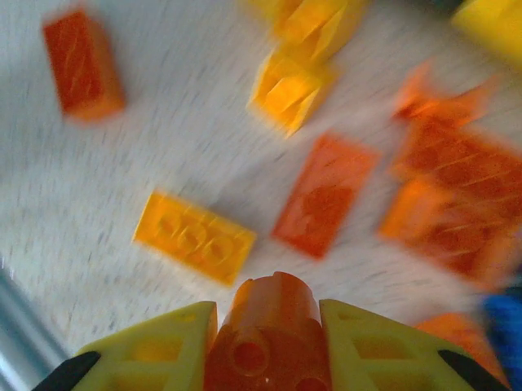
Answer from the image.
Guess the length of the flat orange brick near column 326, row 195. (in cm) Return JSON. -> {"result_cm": 6.3}
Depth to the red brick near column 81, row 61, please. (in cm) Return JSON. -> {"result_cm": 18.9}
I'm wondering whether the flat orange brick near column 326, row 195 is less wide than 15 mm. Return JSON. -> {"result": false}
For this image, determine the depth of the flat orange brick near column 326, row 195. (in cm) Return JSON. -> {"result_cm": 16.9}
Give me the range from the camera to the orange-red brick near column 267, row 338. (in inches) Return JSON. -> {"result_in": 2.8}
